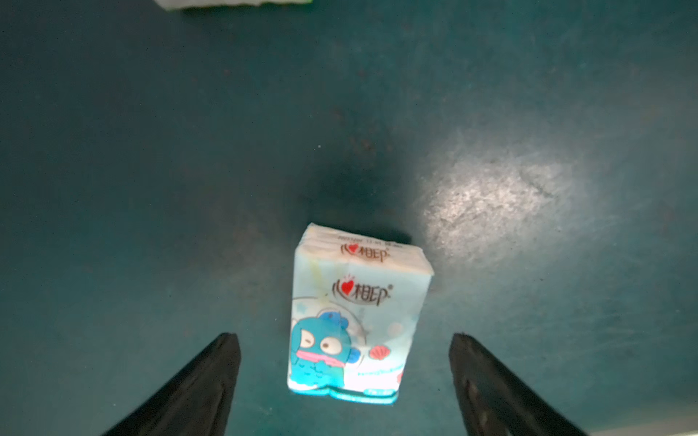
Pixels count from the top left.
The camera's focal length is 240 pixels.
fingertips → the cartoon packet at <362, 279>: 2.8 centimetres
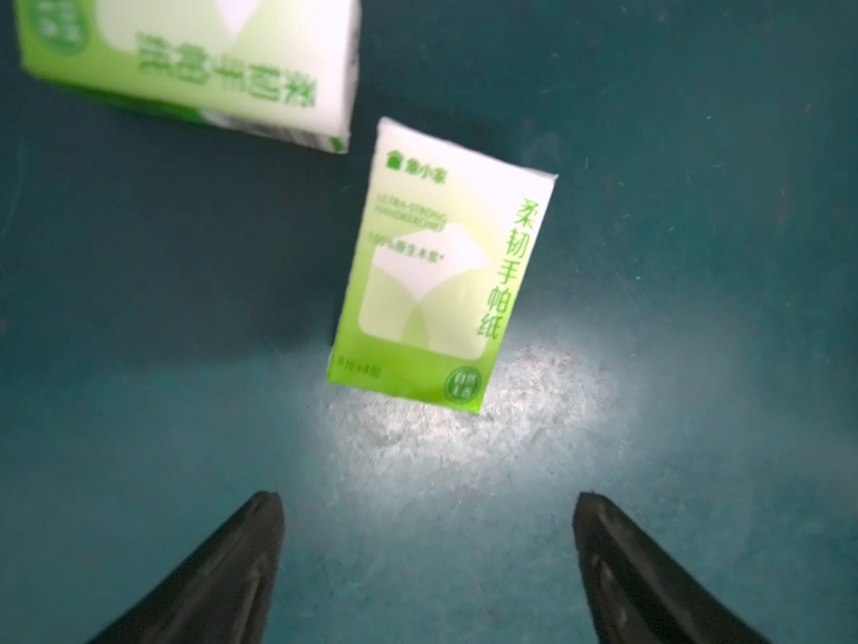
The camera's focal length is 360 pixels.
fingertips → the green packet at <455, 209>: 7.8 centimetres
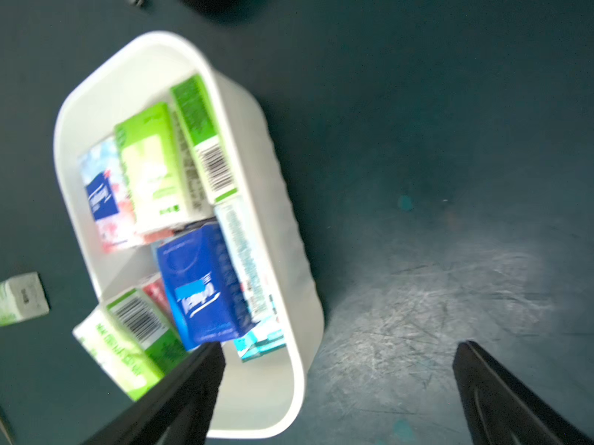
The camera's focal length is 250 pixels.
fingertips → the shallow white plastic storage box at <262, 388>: 12.1 centimetres
